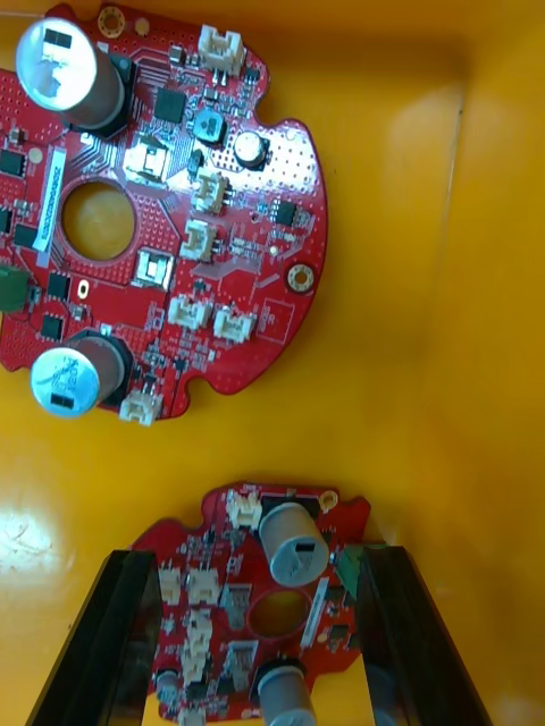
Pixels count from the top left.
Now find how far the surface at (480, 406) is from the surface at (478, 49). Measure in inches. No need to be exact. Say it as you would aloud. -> Three inches.
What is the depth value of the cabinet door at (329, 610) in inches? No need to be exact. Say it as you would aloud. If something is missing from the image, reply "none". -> none
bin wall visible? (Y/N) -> Y.
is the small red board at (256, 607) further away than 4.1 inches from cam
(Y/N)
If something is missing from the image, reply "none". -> Y.
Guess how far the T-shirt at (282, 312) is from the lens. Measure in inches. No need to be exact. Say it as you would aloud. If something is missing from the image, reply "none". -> none
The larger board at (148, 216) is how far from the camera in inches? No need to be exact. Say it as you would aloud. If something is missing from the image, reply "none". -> Four inches.
